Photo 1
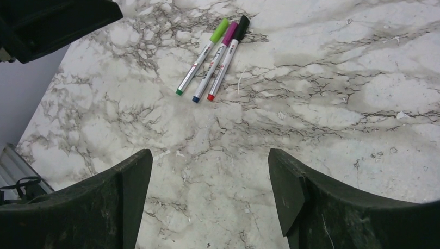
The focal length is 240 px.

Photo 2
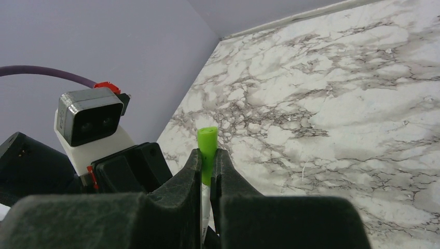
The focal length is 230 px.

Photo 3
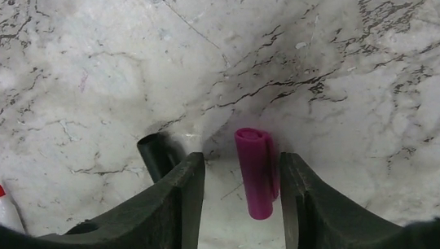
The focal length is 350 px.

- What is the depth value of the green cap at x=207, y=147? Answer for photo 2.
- Maybe 14 centimetres.
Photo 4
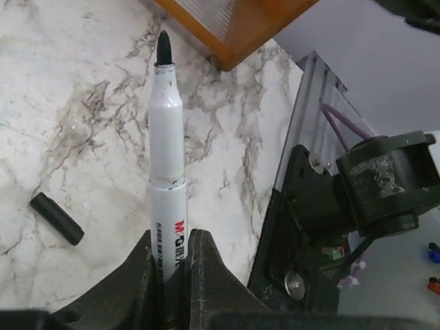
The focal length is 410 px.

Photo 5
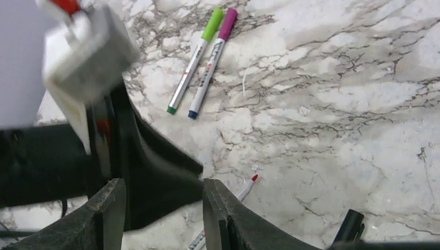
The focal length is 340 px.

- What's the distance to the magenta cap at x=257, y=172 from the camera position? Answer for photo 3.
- It's 15 centimetres away.
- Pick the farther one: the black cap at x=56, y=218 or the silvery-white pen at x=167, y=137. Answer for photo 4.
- That's the black cap.
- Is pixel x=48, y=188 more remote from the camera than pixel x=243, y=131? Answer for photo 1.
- Yep.
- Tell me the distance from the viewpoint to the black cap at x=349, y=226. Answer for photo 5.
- About 25 centimetres.
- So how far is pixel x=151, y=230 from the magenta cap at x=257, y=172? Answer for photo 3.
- My estimate is 8 centimetres.
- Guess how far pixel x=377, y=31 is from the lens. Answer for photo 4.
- That's 62 centimetres.
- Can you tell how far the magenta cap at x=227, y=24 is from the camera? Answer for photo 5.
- About 41 centimetres from the camera.
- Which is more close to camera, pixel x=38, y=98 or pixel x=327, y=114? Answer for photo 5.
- It looks like pixel x=327, y=114 is nearer.
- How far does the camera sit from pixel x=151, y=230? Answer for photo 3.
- It's about 8 centimetres away.
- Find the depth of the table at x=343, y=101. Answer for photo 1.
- It's about 27 centimetres away.
